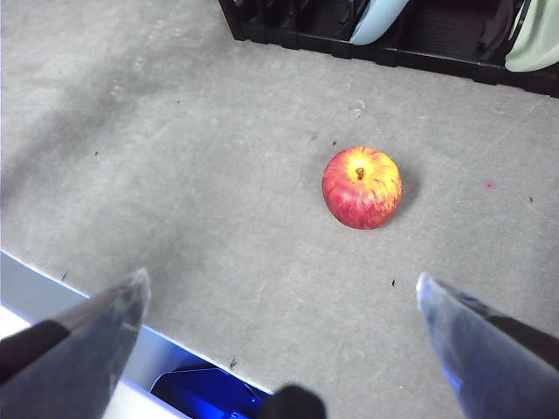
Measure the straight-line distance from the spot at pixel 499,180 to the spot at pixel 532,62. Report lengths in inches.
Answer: 4.4 inches
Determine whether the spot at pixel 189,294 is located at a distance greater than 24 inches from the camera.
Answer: No
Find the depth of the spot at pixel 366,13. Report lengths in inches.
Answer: 14.9 inches
